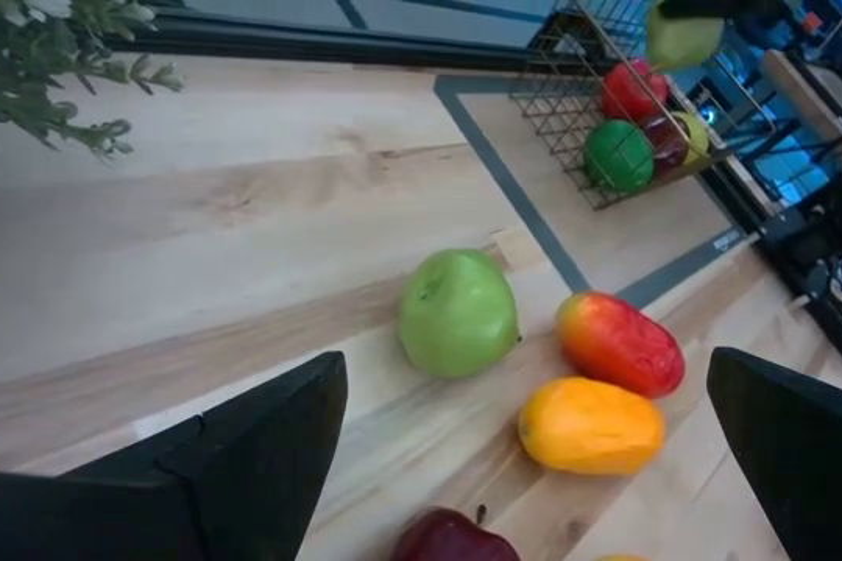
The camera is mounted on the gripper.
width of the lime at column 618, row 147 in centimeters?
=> 6.9 cm
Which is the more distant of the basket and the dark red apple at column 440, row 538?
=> the basket
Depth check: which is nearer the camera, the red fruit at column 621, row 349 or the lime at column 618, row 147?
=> the red fruit
